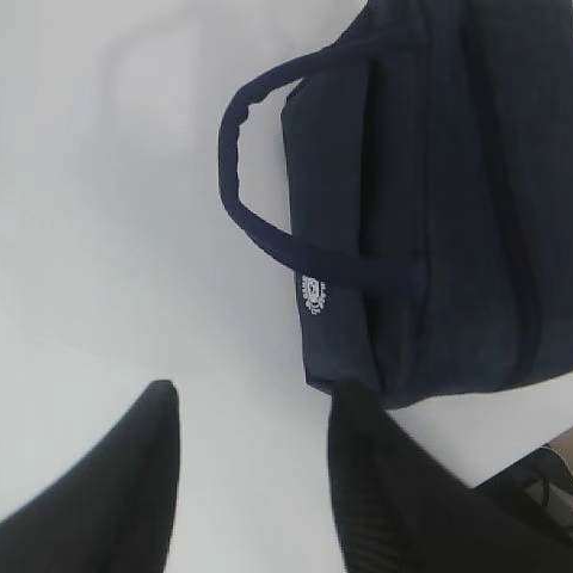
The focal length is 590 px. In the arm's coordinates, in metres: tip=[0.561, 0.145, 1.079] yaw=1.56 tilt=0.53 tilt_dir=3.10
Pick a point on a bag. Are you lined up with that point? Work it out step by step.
Bag: at (448, 172)
Where the gripper would land: (240, 382)
Gap right in the image ≈ 0.093 m
Gap up in the image ≈ 0.103 m
Image right, in the arm's axes = (cos(yaw), sin(yaw)) = (cos(1.56), sin(1.56)) = (0.011, 1.000)
Image up, in the arm's axes = (-sin(yaw), cos(yaw)) = (-1.000, 0.011)
Move = gap right · image right + gap up · image up = 0.093 · (0.011, 1.000) + 0.103 · (-1.000, 0.011) = (-0.102, 0.094) m
Goal = tip + move = (0.561, 0.145) + (-0.102, 0.094) = (0.459, 0.239) m
Length of the move = √((-0.102)² + 0.094²) = 0.139 m
Lined up (within 0.02 m)? 0.139 ≥ 0.02, so no
